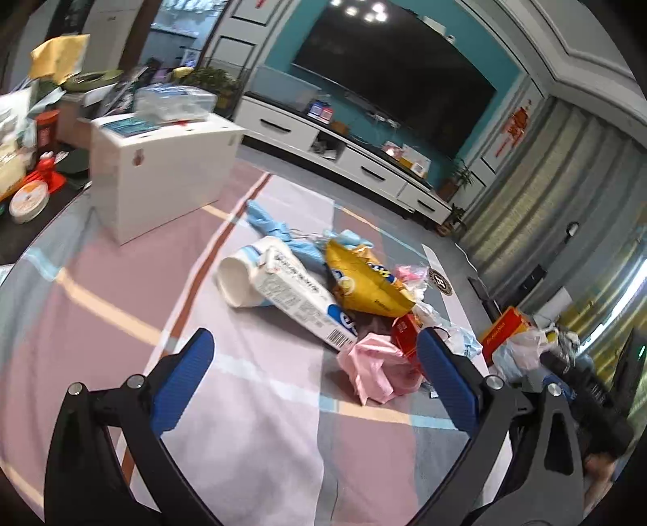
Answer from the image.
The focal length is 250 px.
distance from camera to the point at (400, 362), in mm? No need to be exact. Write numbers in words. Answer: two hundred seventeen millimetres
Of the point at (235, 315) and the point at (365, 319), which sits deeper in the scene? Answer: the point at (365, 319)
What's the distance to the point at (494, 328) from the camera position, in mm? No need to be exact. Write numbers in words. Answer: one thousand one hundred eleven millimetres
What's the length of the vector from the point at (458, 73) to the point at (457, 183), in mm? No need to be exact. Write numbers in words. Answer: one thousand one hundred thirty-two millimetres
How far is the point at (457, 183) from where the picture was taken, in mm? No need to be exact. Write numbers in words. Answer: two thousand one hundred thirty-eight millimetres
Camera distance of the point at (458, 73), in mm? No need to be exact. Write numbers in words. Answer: one thousand four hundred thirty-one millimetres
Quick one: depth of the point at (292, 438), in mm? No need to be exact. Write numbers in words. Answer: one hundred sixty-nine millimetres
